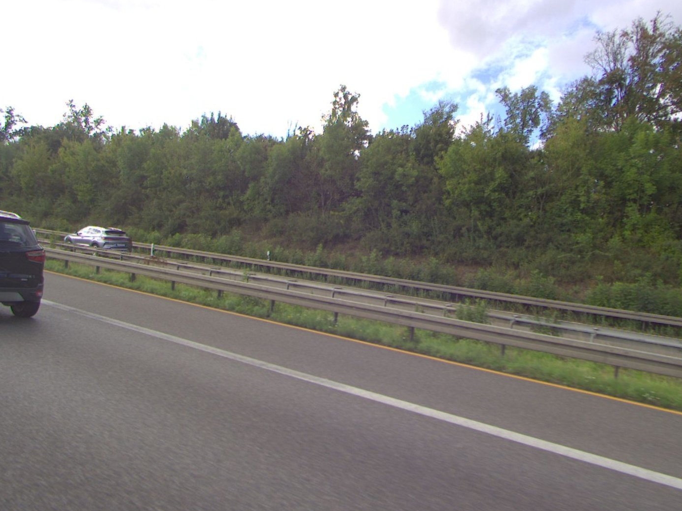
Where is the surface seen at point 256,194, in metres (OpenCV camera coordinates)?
(-6.30, -4.39, 36.66)

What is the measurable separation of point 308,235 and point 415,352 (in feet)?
71.5

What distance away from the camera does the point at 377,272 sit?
86.0ft

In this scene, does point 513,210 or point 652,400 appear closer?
point 652,400

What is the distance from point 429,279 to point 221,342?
17491mm

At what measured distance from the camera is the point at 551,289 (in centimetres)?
2141

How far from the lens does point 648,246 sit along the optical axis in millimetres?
23060

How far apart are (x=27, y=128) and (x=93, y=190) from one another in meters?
42.9

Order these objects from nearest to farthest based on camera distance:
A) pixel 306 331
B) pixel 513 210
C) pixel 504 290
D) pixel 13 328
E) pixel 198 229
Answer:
pixel 13 328
pixel 306 331
pixel 504 290
pixel 513 210
pixel 198 229

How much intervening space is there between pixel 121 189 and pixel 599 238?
135ft

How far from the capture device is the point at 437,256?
86.8 feet

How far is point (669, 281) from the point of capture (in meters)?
20.8

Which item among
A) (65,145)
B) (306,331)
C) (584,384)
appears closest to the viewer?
(584,384)

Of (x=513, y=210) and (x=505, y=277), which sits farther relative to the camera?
(x=513, y=210)

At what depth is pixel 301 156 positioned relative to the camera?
1453 inches

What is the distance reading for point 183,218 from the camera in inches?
1526

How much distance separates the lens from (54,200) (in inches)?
1907

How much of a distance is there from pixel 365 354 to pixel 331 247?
72.4 ft

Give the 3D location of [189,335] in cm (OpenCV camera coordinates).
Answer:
(-259, 133, 840)

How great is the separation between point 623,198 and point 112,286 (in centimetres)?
2426

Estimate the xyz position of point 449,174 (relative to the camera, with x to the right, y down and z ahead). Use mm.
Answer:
(6631, -4724, 29420)

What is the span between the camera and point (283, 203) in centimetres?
3536

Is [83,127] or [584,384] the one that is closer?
[584,384]
